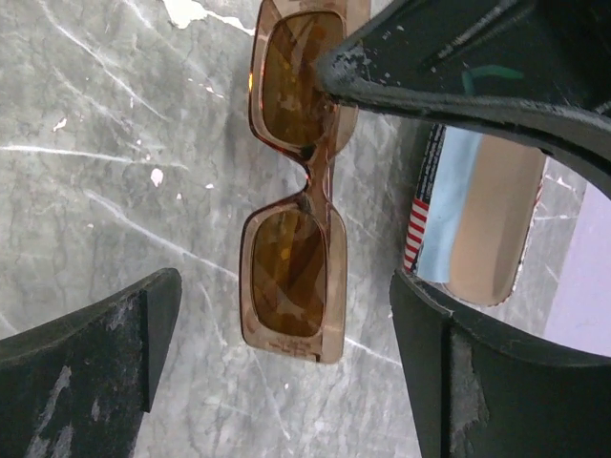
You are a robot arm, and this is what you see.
Input: How far past the fingertips, in the pointing direction, is the light blue cloth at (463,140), in mm? Number only.
Output: 178
Input: Do we move right or left to line up with the light blue cloth?
Output: right
